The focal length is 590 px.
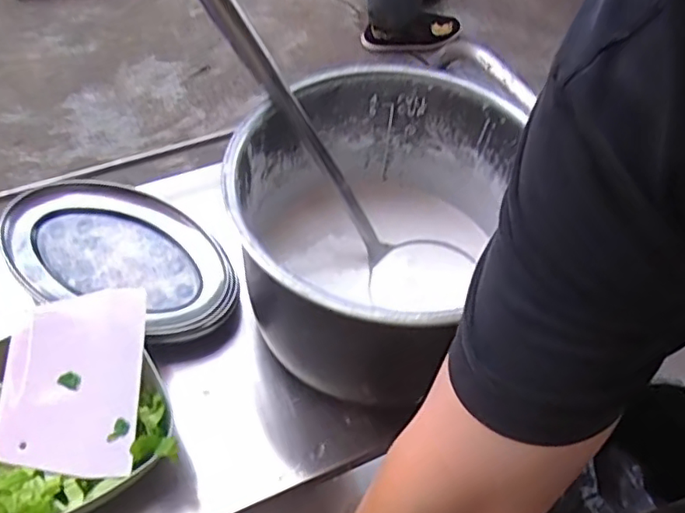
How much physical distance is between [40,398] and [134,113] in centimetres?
114.8

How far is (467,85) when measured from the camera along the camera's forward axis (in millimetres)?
458

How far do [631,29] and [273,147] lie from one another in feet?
0.994

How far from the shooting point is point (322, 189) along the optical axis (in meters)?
0.535

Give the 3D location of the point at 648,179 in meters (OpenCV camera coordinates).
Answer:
(0.098, -0.025, 0.197)

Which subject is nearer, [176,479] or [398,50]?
[176,479]

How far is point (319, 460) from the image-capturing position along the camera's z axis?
1.422 feet

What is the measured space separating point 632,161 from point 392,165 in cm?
35.1

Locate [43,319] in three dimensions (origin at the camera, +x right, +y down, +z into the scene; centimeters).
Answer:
(-21.5, 4.6, 41.6)

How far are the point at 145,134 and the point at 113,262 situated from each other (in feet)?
3.132

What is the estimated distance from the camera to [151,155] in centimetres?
56.3

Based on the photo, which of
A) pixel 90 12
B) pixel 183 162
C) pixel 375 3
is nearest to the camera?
pixel 183 162

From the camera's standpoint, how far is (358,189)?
56.2cm

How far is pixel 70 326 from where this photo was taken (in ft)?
1.382

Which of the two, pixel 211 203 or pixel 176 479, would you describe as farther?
pixel 211 203

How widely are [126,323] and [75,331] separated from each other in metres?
0.036

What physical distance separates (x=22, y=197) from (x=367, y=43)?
1.233 meters

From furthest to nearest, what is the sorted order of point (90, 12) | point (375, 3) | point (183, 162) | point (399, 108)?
point (90, 12) > point (375, 3) > point (183, 162) > point (399, 108)

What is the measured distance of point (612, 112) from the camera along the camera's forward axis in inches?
8.00

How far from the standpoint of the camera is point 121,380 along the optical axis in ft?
1.326

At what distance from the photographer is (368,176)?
560mm

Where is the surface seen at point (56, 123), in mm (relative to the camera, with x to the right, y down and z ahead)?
(-645, -301, 1318)

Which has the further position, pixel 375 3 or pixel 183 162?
pixel 375 3
